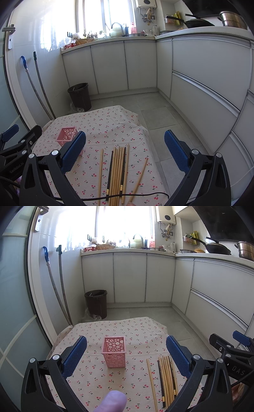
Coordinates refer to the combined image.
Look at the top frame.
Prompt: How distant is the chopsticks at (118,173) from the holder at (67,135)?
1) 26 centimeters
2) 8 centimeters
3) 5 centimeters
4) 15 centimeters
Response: 1

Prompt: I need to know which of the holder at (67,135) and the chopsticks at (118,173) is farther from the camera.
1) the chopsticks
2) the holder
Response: 2

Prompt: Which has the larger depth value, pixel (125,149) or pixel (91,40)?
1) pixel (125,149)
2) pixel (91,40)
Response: 2

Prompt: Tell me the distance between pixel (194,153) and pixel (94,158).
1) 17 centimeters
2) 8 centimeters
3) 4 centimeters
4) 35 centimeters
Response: 4

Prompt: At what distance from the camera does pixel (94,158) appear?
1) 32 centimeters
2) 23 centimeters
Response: 1

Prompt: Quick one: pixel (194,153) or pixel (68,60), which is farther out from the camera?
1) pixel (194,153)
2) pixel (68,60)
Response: 2

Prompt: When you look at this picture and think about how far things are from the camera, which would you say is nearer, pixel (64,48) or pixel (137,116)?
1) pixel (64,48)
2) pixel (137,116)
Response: 2

